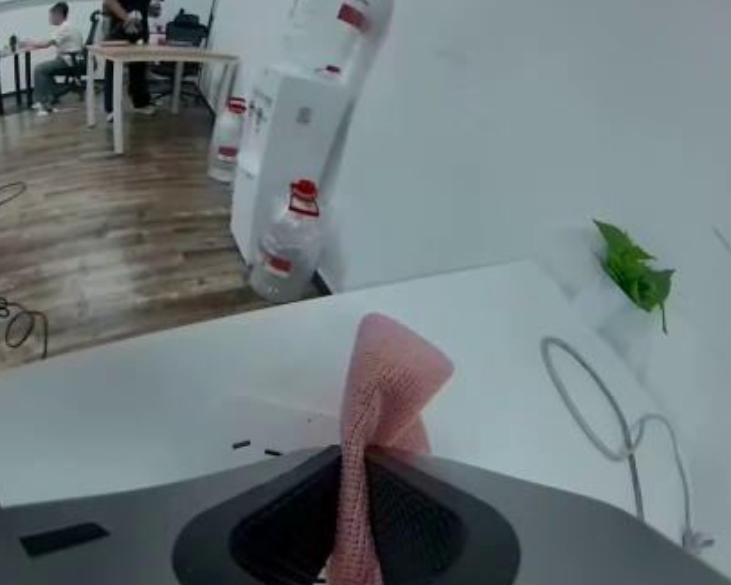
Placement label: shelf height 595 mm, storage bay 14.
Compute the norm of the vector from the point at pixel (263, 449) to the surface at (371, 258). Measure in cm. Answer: 90.9cm
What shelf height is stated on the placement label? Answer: 595 mm
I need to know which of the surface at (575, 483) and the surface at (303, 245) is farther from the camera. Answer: the surface at (303, 245)
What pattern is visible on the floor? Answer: Wood-grain planks
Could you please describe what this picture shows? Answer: A gripper holds a pink cloth above a white table, with a water dispenser, large clear bottles and people at desks in the background.
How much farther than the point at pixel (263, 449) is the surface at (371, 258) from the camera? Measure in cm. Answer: 88.1cm
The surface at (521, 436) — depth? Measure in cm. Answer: 20.3cm
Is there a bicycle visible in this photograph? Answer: No, there is no bicycle visible in this photograph.
